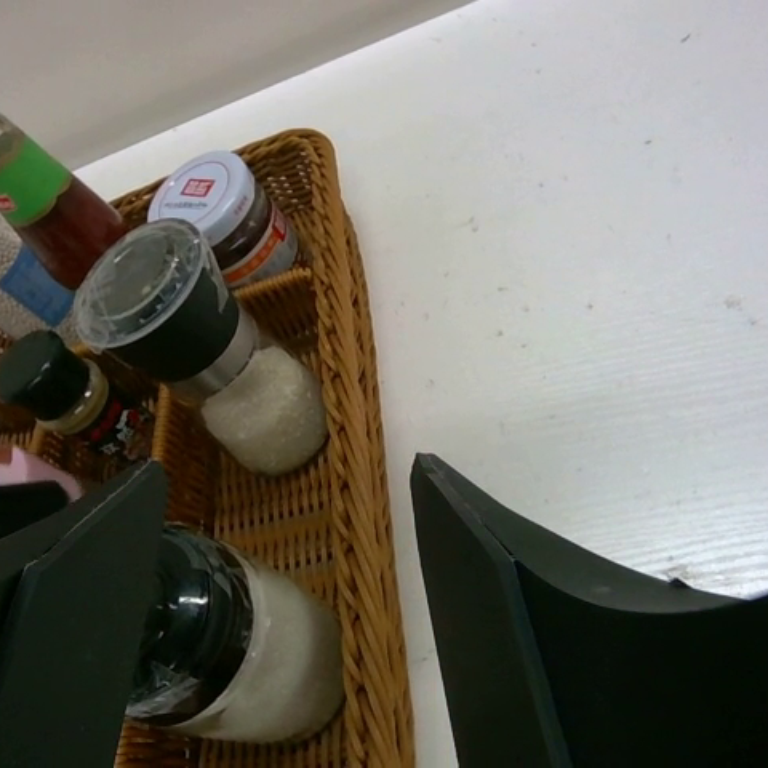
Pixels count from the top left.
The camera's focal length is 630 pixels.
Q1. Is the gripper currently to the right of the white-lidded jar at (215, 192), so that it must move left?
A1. yes

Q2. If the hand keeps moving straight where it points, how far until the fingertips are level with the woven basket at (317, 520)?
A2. Something like 2.7 inches.

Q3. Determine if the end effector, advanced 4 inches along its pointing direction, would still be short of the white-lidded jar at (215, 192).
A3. yes

